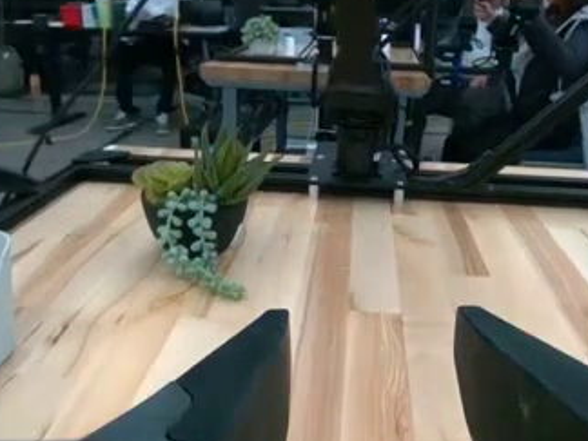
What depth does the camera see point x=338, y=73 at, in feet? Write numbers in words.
two feet
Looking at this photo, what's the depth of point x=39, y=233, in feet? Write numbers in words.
two feet
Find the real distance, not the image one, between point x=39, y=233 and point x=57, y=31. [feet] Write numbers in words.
twelve feet
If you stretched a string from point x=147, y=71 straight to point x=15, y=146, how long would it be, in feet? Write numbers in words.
three feet
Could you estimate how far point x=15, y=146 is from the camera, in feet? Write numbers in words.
twelve feet
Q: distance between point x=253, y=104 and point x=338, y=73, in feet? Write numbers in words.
six feet
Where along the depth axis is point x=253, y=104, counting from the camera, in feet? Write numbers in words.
eight feet
